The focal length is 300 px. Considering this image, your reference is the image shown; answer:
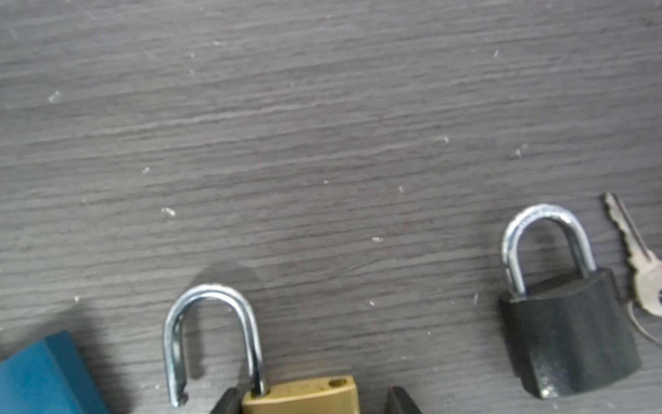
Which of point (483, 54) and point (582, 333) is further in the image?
point (483, 54)

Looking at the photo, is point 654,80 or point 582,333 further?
point 654,80

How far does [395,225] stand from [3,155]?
0.132 m

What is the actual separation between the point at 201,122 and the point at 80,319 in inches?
2.85

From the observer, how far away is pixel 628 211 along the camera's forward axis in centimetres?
10.5

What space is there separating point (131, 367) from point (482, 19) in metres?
0.158

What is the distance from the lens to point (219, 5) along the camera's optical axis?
4.15 inches

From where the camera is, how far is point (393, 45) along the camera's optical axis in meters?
0.107

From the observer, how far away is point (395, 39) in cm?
10.7

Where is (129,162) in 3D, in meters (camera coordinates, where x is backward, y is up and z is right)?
(-0.099, 0.014, -0.067)

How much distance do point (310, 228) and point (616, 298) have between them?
9.1 centimetres

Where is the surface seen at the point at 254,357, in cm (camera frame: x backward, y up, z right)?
(-9.1, -4.4, -2.4)

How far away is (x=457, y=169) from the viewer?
103 millimetres

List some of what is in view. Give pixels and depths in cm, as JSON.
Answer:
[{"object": "counter", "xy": [324, 95], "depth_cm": 10.4}]

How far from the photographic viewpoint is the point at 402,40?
107 mm

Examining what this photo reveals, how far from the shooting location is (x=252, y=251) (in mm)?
98

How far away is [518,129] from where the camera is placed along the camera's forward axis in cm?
10.6
